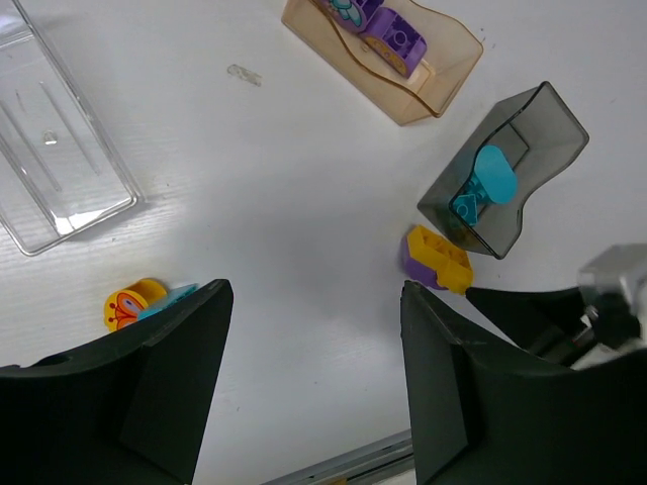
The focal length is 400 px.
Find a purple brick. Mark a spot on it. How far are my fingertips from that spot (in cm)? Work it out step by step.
Where the fingertips would meet: pixel (307, 290), depth ~ 14.9 cm
Purple brick: pixel (389, 34), depth ~ 36.2 cm
Forward = object depth - fingertip depth = 36.2 - 14.9 = 21.3 cm
Right of the fingertips ~ 6.7 cm
Down from the fingertips ~ -21.1 cm
Distance = sqrt(forward**2 + right**2 + down**2) = sqrt(21.3**2 + 6.7**2 + (-21.1)**2) = 30.7 cm
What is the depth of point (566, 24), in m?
0.45
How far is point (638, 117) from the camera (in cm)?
49.5
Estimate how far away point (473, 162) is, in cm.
36.9
